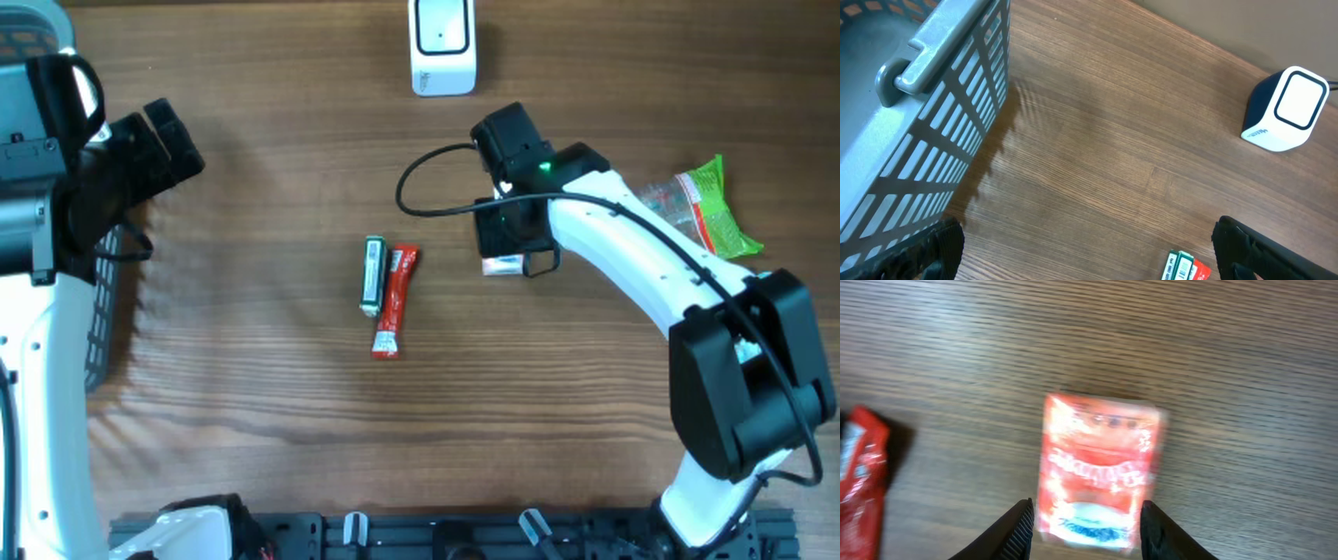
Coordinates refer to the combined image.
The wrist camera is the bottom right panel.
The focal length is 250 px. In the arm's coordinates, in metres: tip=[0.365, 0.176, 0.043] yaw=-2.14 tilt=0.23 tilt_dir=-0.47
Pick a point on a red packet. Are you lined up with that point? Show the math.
Red packet: pixel (1097, 471)
Spot straight below the gripper: (1087, 491)
Error right in the picture ≈ 0.004 m
Error up in the picture ≈ 0.009 m
Picture right, in the arm's axes = (cos(yaw), sin(yaw)) = (cos(-2.14), sin(-2.14)) = (-0.539, -0.842)
Picture up, in the arm's axes = (-sin(yaw), cos(yaw)) = (0.842, -0.539)
Move = error right × picture right + error up × picture up = 0.004 × (-0.539, -0.842) + 0.009 × (0.842, -0.539) = (0.005, -0.008) m
Goal = tip + move = (0.365, 0.176) + (0.005, -0.008) = (0.370, 0.168) m
Distance to move = √(0.005² + (-0.008)²) = 0.009 m
Lined up (within 0.02 m)? 0.009 < 0.02, so yes
